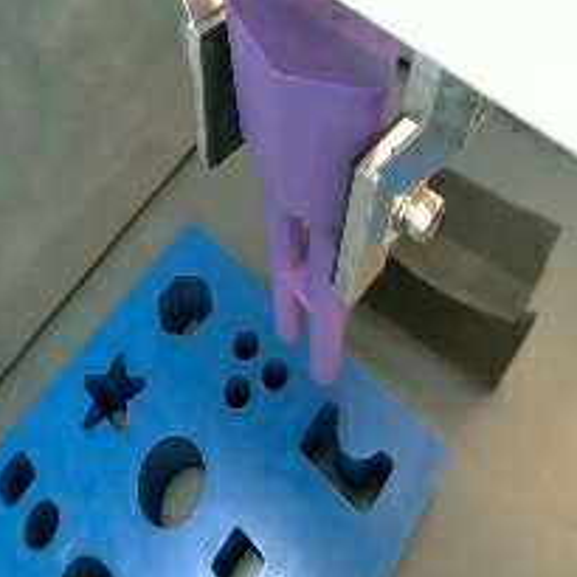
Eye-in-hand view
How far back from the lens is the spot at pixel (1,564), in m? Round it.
The depth is 0.25 m.
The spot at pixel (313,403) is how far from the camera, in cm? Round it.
The camera is 28 cm from the spot at pixel (313,403).
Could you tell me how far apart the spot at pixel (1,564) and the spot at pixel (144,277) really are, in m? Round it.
About 0.17 m apart.
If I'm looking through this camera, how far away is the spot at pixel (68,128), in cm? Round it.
Estimated at 39 cm.
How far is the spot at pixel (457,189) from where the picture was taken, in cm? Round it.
The spot at pixel (457,189) sits about 38 cm away.
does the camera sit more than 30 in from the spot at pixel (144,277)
No.
